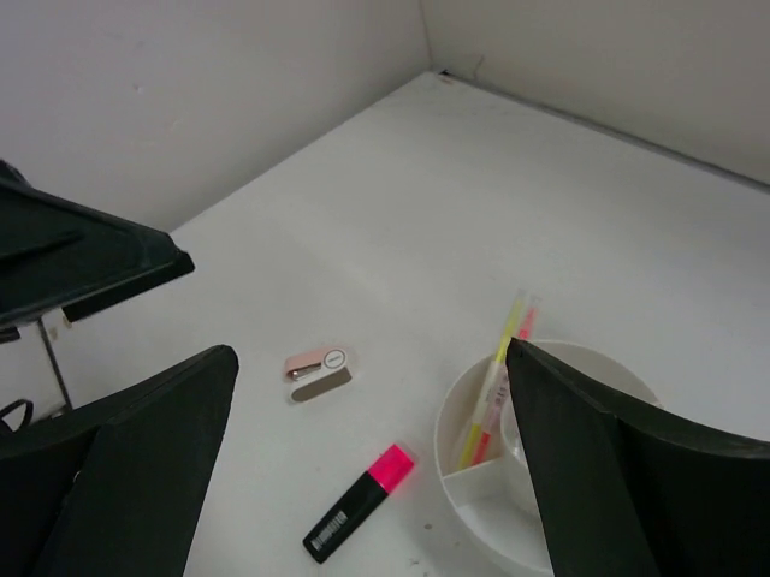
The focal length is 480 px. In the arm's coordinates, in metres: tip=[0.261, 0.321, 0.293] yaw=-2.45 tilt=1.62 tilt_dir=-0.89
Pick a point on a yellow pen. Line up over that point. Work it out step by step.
Yellow pen: at (496, 367)
Spot straight below the gripper: (455, 564)
Error right in the image ≈ 0.049 m
Error up in the image ≈ 0.100 m
Image right, in the arm's axes = (cos(yaw), sin(yaw)) = (cos(-2.45), sin(-2.45)) = (-0.770, -0.638)
Image up, in the arm's axes = (-sin(yaw), cos(yaw)) = (0.638, -0.770)
Move = error right · image right + error up · image up = 0.049 · (-0.770, -0.638) + 0.100 · (0.638, -0.770) = (0.026, -0.108) m
New position = tip + move = (0.261, 0.321) + (0.026, -0.108) = (0.287, 0.213) m
Length of the move = √(0.026² + (-0.108)²) = 0.111 m
Lined up before the move (within 0.02 m)? 0.111 ≥ 0.02, so no
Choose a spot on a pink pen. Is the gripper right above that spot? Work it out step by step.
Pink pen: at (487, 427)
Spot straight below the gripper: (455, 564)
Error right in the image ≈ 0.037 m
Error up in the image ≈ 0.068 m
Image right, in the arm's axes = (cos(yaw), sin(yaw)) = (cos(-2.45), sin(-2.45)) = (-0.770, -0.638)
Image up, in the arm's axes = (-sin(yaw), cos(yaw)) = (0.638, -0.770)
Move = error right · image right + error up · image up = 0.037 · (-0.770, -0.638) + 0.068 · (0.638, -0.770) = (0.015, -0.076) m
New position = tip + move = (0.261, 0.321) + (0.015, -0.076) = (0.276, 0.245) m
Length of the move = √(0.015² + (-0.076)²) = 0.077 m
Lined up (within 0.02 m)? 0.077 ≥ 0.02, so no
